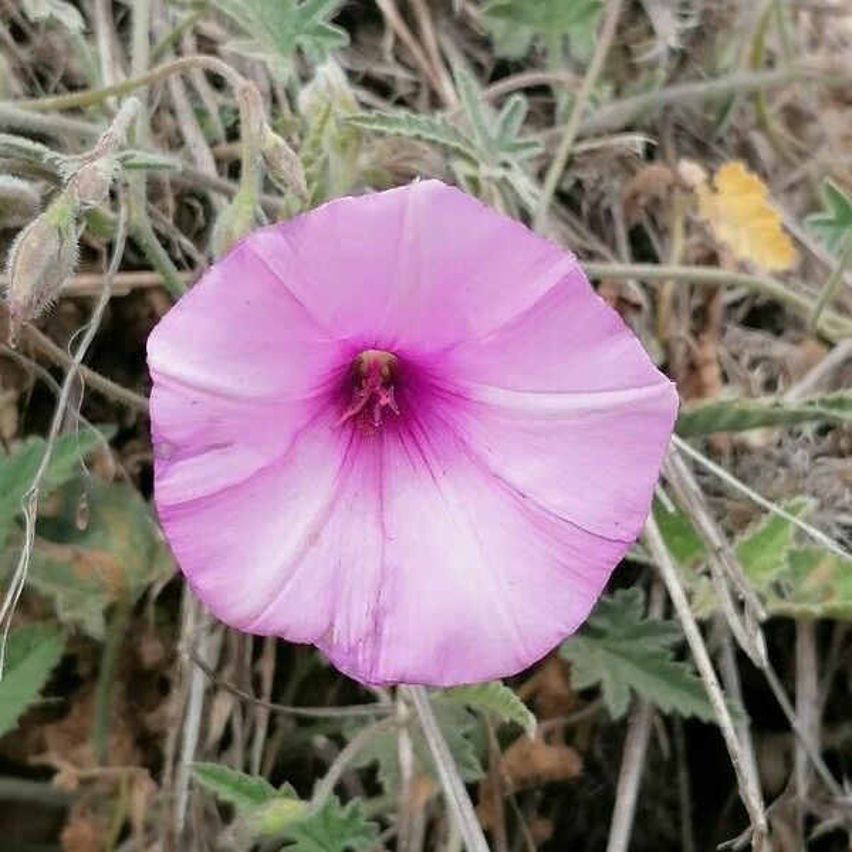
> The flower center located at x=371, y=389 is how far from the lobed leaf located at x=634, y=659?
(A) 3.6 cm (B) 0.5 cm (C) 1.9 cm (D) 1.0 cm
A
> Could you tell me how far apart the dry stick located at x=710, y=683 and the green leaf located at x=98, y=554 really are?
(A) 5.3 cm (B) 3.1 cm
A
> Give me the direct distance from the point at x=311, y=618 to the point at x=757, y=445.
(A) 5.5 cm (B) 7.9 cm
A
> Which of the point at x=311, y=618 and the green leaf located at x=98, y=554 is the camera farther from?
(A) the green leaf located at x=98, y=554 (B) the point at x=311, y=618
A
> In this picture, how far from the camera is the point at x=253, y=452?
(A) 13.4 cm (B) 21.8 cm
A
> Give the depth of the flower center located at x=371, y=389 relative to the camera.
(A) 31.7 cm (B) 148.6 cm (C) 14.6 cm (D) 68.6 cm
C
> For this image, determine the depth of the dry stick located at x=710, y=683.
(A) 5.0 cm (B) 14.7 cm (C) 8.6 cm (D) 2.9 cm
B
